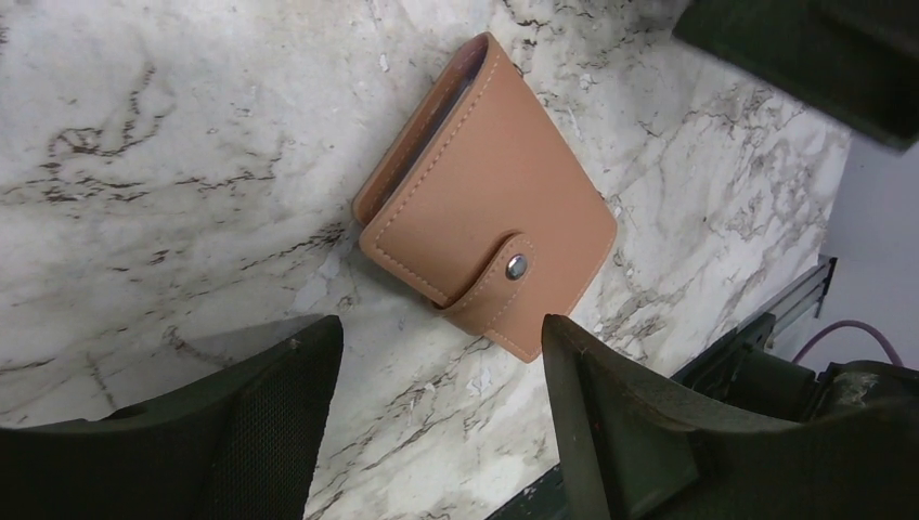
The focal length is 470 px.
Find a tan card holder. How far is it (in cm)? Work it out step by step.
Position in the image: (483, 211)
Opposite edges: (428, 298), (553, 127)
Apparent size = √((553 − 428)² + (298 − 127)²) = 212 px
True size ≈ 7.4 cm
Distance = focal length × true size ÷ apparent size = 470 × 7.4 ÷ 212 = 16.4 cm
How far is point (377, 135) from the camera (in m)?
0.143
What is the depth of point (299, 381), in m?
0.108
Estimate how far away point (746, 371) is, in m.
0.427
